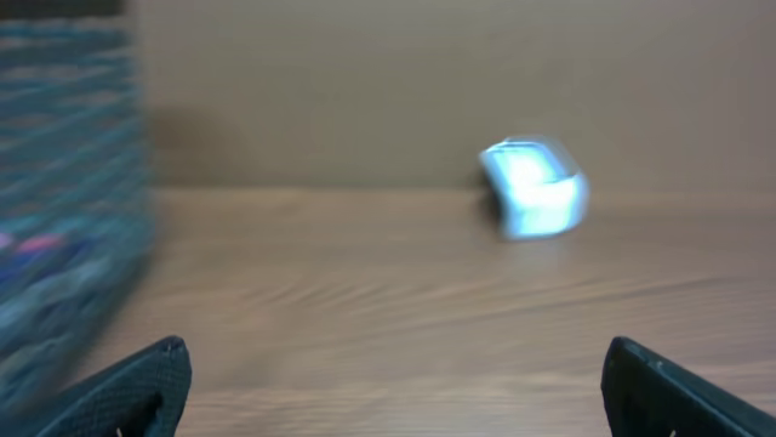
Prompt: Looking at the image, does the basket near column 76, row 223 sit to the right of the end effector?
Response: No.

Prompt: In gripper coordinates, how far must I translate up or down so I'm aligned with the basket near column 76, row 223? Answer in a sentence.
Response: The gripper's vertical error to the basket near column 76, row 223, expressed in its own frame, is 51 millimeters down.

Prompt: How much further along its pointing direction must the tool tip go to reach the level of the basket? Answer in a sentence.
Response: Ignoring sideways offset, the basket is ahead of the fingertips along the gripper's axis by 173 millimeters.

